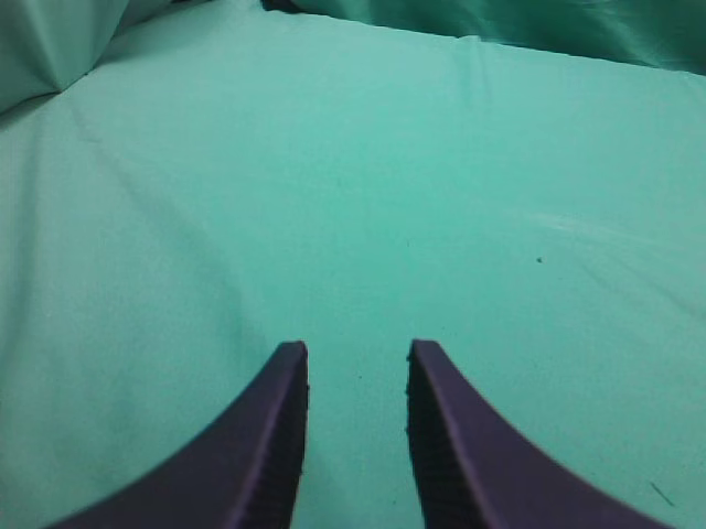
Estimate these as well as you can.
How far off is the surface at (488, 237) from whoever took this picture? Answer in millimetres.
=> 361
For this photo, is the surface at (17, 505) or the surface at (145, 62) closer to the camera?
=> surface at (17, 505)
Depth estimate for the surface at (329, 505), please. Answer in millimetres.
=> 224
